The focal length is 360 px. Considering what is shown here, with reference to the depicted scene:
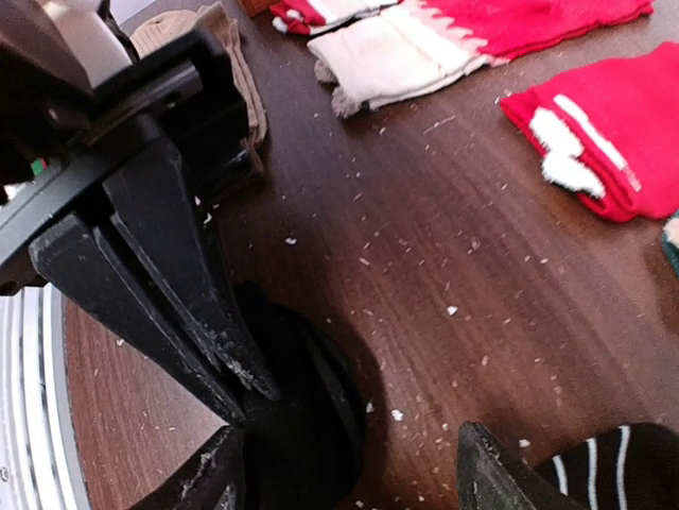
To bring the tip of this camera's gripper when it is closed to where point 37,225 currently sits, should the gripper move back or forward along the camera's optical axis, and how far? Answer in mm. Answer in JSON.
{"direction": "back", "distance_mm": 25}

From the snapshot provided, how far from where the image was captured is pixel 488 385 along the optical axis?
4.35 inches

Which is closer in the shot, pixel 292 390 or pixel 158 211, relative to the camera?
pixel 158 211

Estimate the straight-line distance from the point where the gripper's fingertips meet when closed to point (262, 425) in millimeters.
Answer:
26

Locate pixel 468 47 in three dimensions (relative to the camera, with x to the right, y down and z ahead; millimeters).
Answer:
(66, -110, 164)

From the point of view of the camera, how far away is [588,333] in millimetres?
107

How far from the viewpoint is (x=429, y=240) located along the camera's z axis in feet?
0.453

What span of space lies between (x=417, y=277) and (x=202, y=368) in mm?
82

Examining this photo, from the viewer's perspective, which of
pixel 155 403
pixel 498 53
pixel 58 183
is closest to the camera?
pixel 58 183

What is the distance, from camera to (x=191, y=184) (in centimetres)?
8.6

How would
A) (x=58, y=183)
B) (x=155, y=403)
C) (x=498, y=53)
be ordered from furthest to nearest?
(x=498, y=53) → (x=155, y=403) → (x=58, y=183)

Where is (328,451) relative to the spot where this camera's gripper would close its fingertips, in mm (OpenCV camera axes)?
(-7, 6, 7)

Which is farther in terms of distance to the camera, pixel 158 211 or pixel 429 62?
pixel 429 62

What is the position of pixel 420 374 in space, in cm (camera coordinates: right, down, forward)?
(2.6, 4.2, 11.8)

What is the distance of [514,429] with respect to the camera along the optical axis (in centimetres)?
10.2

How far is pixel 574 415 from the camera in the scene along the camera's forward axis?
97 millimetres

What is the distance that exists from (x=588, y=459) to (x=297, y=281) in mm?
127

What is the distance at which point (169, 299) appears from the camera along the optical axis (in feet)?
0.275

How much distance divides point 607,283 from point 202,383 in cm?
14.3

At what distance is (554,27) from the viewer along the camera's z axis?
16.6 cm

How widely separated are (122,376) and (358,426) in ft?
0.391

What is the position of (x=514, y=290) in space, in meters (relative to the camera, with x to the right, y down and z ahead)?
(0.062, 0.014, 0.122)

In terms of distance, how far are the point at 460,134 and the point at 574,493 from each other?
0.153m

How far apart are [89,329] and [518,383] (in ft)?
0.684

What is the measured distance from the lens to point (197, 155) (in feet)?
0.374

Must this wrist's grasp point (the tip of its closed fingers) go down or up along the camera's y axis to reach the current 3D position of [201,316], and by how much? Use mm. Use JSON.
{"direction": "up", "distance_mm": 39}
